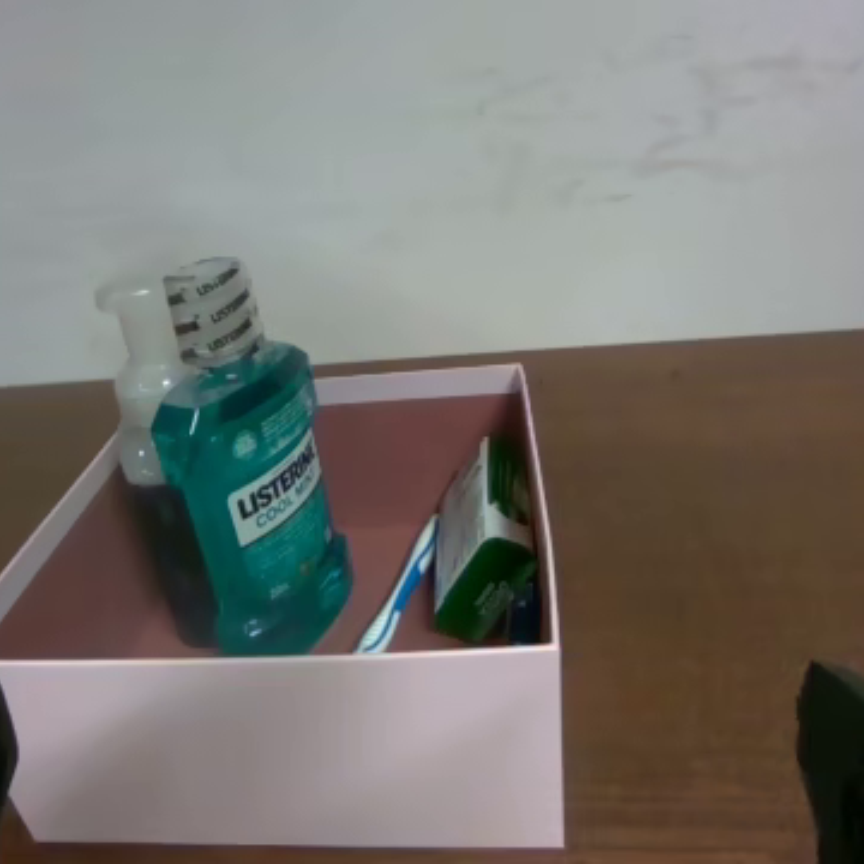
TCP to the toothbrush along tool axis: 20.9 centimeters
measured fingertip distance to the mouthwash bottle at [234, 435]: 20.4 centimeters
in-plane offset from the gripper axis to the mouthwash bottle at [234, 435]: 5.7 centimeters left and 5.1 centimeters down
